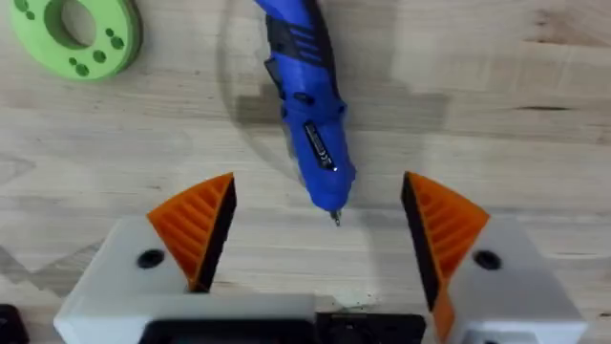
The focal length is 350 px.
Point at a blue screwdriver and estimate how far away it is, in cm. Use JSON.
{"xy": [300, 65], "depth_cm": 27.1}
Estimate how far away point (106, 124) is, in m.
0.321
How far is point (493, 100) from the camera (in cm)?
32.9
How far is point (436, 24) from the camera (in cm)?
29.8
